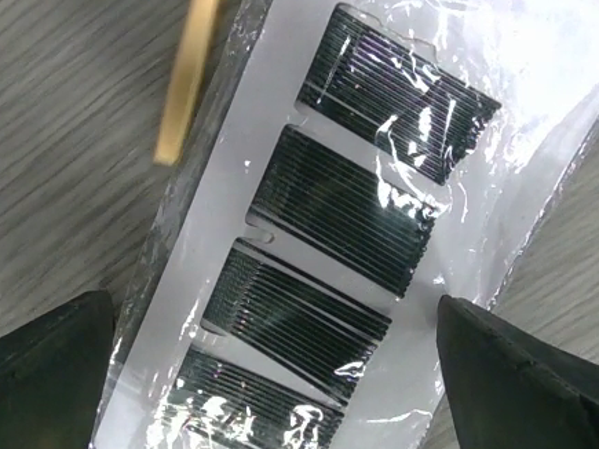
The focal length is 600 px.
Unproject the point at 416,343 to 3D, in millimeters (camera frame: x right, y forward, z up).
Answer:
(30, 151, -30)

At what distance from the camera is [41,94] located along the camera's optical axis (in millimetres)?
139

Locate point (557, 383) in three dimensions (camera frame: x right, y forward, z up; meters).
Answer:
(0.039, 0.089, -0.024)

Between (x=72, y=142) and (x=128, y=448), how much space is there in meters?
0.079

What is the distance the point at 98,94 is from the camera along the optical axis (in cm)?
13.9

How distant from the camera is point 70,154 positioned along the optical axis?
0.141m

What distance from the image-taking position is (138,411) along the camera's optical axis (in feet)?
0.493

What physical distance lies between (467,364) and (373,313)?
30 millimetres

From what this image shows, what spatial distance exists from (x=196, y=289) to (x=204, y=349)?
0.015 m

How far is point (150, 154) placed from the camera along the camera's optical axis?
0.142 metres

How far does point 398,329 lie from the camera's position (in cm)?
15.0

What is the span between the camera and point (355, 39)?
0.449ft

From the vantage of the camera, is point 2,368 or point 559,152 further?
point 559,152

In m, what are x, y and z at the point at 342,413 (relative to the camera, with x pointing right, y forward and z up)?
(0.011, 0.153, -0.049)

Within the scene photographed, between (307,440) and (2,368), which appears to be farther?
(307,440)

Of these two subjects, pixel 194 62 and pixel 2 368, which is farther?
pixel 194 62

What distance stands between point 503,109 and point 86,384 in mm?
114

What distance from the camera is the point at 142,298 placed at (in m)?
0.148

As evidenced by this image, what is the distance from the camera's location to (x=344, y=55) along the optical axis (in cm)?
13.8

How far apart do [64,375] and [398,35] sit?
103 millimetres
